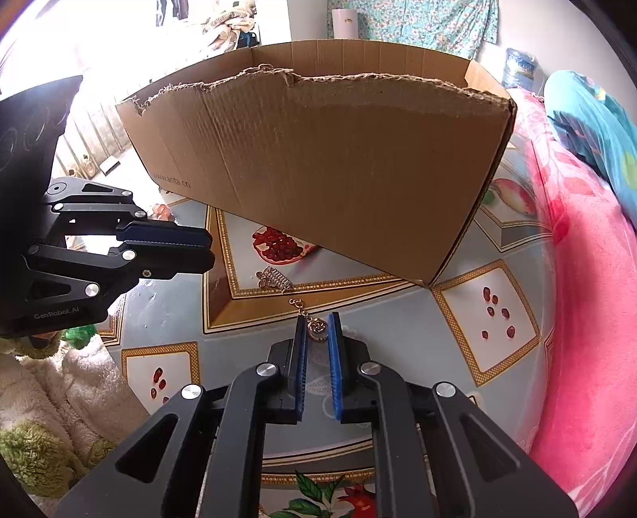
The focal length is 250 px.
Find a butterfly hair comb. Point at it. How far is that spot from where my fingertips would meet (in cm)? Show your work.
Where the fingertips would meet: at (317, 331), depth ≈ 12.9 cm
Butterfly hair comb: at (274, 279), depth ≈ 14.8 cm
Ahead = object depth - fingertip depth = 14.8 - 12.9 = 1.9 cm
Right of the fingertips ≈ -2.6 cm
Down from the fingertips ≈ -2.7 cm
Straight-line distance = √(ahead² + right² + down²) = √(1.9² + (-2.6)² + (-2.7)²) = 4.2 cm
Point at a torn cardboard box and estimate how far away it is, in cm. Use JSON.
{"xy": [338, 167], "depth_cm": 10.1}
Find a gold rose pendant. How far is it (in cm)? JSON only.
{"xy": [317, 329], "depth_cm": 12.9}
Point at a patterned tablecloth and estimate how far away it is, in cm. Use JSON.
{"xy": [397, 331], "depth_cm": 12.3}
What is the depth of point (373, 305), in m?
0.134
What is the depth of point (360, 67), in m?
0.210
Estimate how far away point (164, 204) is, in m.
0.206
